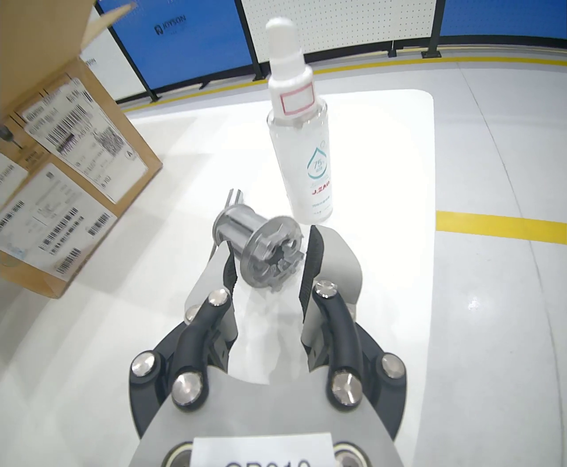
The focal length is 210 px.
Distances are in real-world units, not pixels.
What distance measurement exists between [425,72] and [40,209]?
205.7cm

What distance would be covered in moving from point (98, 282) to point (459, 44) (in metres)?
2.507

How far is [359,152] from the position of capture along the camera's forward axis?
0.231 metres

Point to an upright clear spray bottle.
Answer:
(301, 146)

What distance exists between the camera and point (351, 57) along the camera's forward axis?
5.803 feet

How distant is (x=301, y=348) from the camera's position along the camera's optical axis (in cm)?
14.4

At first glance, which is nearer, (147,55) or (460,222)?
(460,222)

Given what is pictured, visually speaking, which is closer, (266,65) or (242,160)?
(242,160)

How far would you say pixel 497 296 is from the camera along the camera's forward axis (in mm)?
603

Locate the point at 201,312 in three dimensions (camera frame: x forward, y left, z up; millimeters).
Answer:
(79, 27, -29)

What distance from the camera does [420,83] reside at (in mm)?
1316

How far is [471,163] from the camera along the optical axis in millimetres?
894

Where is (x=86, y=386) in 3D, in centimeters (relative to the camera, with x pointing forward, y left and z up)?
(17.2, 16.0, -12.9)

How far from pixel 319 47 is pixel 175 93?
5.917ft

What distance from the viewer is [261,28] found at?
180.4 centimetres

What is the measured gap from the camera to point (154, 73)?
234.4cm

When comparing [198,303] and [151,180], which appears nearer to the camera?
[198,303]

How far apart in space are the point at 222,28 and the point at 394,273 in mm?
2679
